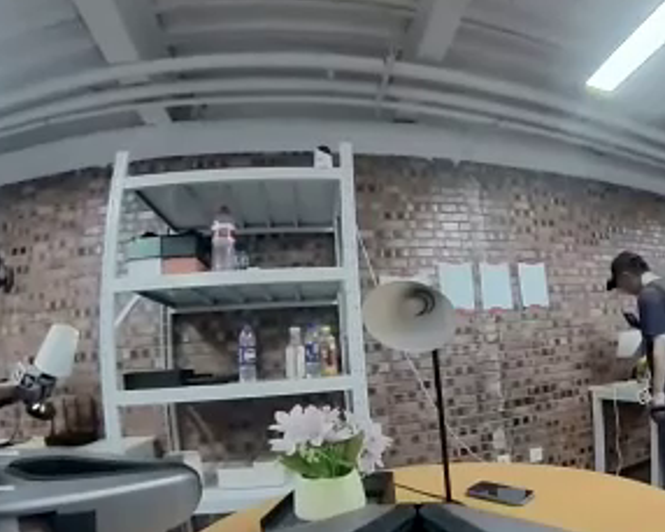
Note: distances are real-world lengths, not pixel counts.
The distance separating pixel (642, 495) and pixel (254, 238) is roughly 2.0 m.
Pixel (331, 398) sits 1.8 m from the camera.
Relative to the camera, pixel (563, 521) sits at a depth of 0.4 m.
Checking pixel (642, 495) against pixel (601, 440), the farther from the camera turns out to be pixel (601, 440).
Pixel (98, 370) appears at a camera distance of 1.8 m.
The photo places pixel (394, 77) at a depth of 1.9 m.
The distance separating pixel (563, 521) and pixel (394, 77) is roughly 2.1 m.
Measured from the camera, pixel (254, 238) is 2.0 m away.
